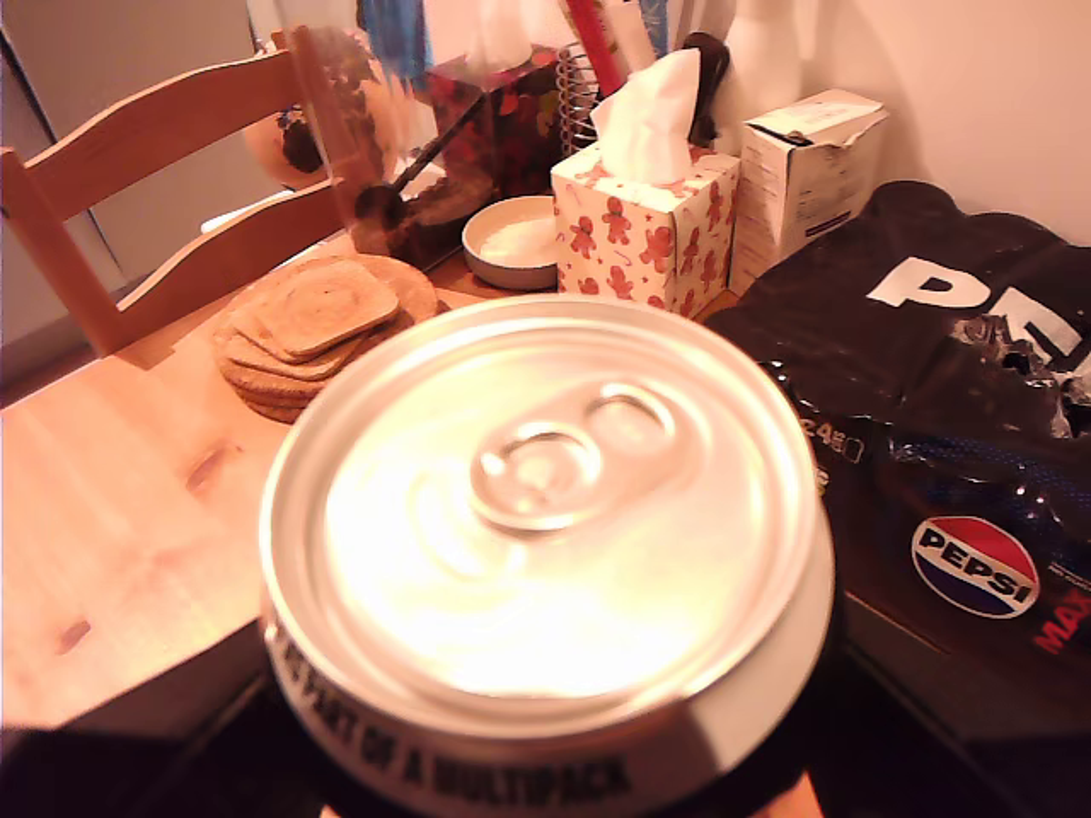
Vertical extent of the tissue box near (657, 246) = 0.13 metres
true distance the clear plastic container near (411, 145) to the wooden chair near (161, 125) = 0.22 metres
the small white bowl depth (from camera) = 0.69 metres
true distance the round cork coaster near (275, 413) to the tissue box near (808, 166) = 0.44 metres
